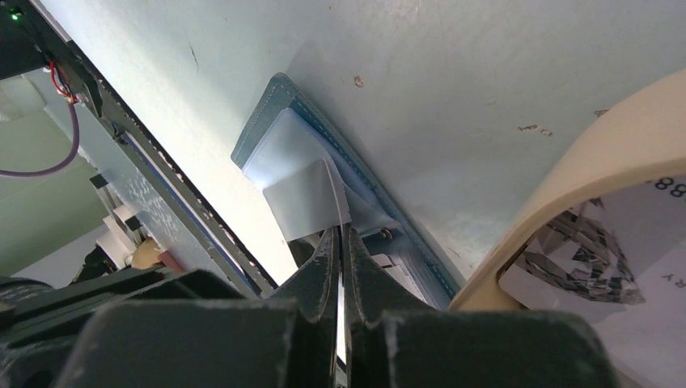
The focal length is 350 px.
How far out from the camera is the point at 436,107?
105mm

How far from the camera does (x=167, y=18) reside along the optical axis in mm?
186

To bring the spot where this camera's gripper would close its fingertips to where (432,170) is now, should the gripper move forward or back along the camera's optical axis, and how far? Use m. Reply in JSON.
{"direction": "back", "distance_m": 0.029}

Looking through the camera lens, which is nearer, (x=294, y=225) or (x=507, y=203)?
(x=507, y=203)

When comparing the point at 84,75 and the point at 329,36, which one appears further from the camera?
the point at 84,75

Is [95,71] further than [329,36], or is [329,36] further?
[95,71]

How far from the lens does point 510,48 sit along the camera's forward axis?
0.08 m

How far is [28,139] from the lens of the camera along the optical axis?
1.20 m

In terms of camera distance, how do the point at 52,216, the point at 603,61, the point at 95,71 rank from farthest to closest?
the point at 52,216, the point at 95,71, the point at 603,61

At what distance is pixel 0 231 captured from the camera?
144.7cm

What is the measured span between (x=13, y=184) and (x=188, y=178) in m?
1.51

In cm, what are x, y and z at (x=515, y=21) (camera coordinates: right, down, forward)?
(3.9, -3.9, 7.9)

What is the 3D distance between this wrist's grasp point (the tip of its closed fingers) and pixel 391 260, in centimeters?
2.6

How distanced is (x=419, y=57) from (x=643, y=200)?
6.4 cm

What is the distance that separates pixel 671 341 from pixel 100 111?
494 mm

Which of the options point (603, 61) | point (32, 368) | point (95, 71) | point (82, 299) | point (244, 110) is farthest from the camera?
point (95, 71)

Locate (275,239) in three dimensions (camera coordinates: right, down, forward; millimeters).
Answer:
(-53, 34, 264)

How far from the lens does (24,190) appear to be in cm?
137.3

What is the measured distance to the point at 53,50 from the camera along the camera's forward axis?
0.36 metres

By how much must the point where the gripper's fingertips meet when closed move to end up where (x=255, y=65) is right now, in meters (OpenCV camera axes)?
(-0.039, -0.075, 0.006)

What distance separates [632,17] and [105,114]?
1.553ft

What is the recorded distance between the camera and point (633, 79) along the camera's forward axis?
70 millimetres

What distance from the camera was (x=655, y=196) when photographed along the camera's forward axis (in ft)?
0.19

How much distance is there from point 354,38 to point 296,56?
32mm

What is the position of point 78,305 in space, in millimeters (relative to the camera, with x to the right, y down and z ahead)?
(-99, 41, 128)

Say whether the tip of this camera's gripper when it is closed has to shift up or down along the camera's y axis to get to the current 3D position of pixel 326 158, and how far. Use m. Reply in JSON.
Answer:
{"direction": "up", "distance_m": 0.031}

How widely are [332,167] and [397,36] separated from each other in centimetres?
5.9
